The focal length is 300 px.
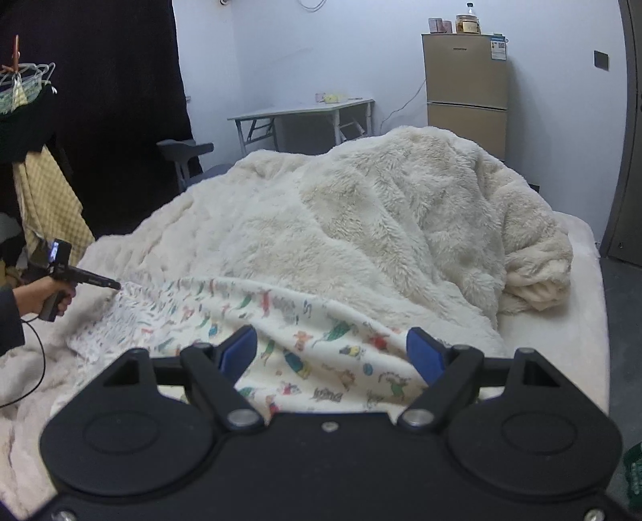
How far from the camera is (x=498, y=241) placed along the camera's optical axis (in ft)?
1.390

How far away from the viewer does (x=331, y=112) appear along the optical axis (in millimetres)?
1492

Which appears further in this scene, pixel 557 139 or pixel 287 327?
pixel 557 139

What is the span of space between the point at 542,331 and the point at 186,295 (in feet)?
1.893

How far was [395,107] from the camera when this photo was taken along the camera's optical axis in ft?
5.329

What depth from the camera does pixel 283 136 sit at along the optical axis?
7.119 feet

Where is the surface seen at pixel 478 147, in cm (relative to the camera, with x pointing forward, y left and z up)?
(45.8, -25.8, 20.6)

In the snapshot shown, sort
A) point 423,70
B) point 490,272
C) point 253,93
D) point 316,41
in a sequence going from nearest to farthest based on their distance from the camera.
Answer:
point 490,272 → point 423,70 → point 316,41 → point 253,93

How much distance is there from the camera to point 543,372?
65 mm

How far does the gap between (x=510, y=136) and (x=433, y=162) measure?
1.289 meters

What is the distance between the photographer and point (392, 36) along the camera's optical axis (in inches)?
53.46

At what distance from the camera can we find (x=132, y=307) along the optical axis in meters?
0.515

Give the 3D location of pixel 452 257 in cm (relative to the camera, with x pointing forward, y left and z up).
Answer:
(38.1, -15.9, 0.8)

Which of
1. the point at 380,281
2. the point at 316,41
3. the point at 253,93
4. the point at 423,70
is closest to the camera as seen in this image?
the point at 380,281

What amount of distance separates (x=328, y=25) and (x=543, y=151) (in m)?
1.544

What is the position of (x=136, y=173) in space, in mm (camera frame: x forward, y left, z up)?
(1579, 1289, 588)

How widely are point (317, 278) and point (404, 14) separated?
1.784m

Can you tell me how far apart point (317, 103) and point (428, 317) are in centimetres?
192.8

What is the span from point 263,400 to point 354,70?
6.463 feet

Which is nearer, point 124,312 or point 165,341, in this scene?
point 165,341

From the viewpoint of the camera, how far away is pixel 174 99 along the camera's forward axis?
5.561 feet

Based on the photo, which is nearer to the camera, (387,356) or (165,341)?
(387,356)

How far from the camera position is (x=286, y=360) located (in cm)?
23.2
